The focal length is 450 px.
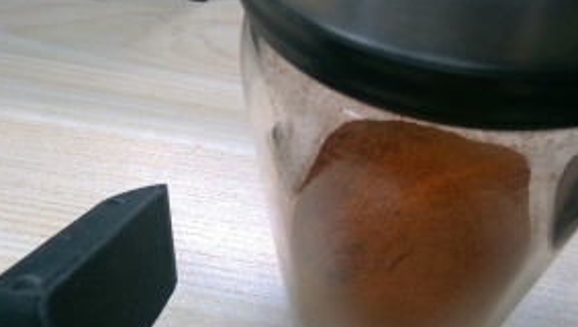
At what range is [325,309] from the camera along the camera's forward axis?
12.1 cm

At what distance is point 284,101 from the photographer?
0.075 meters

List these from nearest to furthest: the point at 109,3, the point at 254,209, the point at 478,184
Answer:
1. the point at 478,184
2. the point at 254,209
3. the point at 109,3

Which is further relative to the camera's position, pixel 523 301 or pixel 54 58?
pixel 54 58

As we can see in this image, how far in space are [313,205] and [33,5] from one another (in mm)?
360

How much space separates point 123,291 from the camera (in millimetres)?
78

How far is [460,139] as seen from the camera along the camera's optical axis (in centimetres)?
6.2

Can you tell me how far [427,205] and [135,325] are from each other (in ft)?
0.185

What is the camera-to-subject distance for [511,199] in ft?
0.229

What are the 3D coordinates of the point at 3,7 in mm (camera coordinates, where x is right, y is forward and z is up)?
(-212, 362, 117)

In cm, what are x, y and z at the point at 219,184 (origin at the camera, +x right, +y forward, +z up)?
(-3.3, 22.1, -1.1)

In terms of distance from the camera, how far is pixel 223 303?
177 mm

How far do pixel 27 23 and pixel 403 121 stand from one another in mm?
356

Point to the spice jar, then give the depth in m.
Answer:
[421,231], 0.079 m

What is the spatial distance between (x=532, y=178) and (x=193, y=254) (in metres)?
0.155

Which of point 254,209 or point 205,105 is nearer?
point 254,209

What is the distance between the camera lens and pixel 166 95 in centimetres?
27.3

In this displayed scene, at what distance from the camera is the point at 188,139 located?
0.244m
